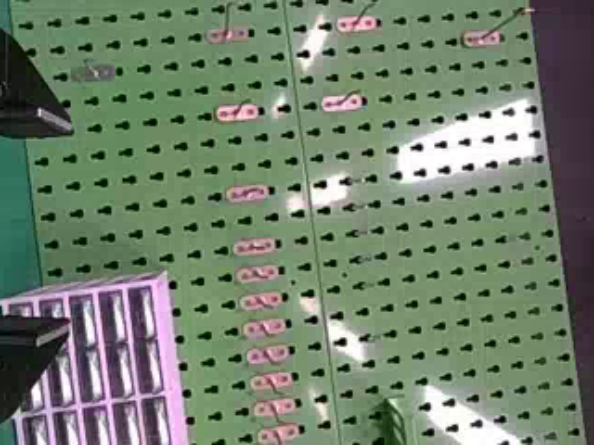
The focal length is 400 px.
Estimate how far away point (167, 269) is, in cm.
72.4
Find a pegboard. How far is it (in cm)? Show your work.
Pixel: (407, 212)
Endpoints: (38, 222), (555, 222)
Size in pixels = 555 - 38 = 517 px
Real size ~ 99.2 cm
Distance from the camera = focal length * real size / size in pixels = 400 * 99.2 / 517 = 76.8 cm
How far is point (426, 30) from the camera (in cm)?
77.6
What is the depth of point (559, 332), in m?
0.802
